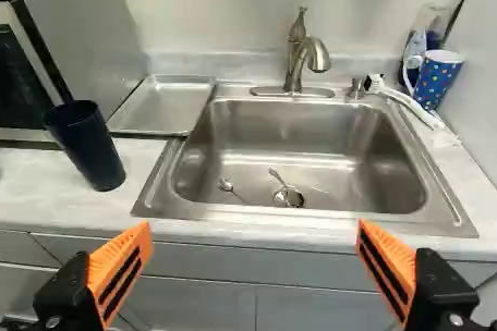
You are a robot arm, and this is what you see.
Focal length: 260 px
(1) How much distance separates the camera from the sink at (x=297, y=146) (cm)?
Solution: 81
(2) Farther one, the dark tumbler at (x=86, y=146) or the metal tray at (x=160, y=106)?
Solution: metal tray
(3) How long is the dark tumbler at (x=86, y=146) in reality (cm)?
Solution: 17
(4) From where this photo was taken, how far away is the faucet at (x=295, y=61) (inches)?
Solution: 26
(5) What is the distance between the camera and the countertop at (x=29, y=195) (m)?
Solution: 0.50
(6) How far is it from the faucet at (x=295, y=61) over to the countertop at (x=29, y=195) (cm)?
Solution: 66
